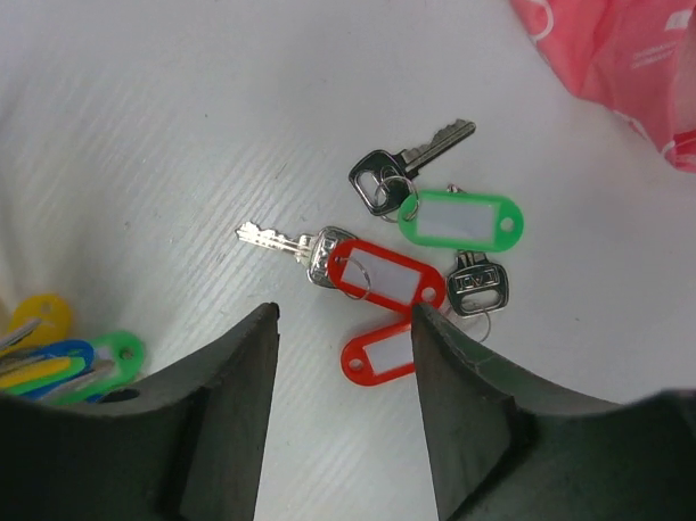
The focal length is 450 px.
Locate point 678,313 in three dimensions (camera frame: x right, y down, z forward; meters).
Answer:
(0.129, 0.021, 0.171)

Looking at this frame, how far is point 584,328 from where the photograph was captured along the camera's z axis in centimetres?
17.5

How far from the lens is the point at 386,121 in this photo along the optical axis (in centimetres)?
17.4

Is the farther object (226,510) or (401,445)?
(401,445)

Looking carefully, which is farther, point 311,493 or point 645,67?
point 311,493

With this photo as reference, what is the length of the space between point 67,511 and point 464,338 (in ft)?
0.287

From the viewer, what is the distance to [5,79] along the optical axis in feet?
0.608

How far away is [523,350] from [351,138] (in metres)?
0.110

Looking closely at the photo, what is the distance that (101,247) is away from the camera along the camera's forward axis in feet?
0.621

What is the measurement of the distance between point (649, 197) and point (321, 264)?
0.426 ft

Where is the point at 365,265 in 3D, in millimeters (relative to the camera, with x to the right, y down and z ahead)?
(7, 2, 178)

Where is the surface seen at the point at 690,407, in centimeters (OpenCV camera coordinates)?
(2.6, 1.1, 3.4)

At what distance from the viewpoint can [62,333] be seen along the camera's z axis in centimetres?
19.2

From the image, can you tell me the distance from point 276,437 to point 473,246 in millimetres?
115

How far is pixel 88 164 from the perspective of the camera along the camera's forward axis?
0.186 m

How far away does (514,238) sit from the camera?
173mm

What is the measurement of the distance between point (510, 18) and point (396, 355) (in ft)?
0.451

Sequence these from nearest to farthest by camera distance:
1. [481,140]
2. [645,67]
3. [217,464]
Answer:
[217,464], [645,67], [481,140]

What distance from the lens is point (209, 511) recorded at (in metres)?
0.077

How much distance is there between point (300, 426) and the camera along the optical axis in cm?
18.9

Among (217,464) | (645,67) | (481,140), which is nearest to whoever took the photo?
(217,464)

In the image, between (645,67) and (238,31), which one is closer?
(645,67)

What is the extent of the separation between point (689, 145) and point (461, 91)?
0.077m
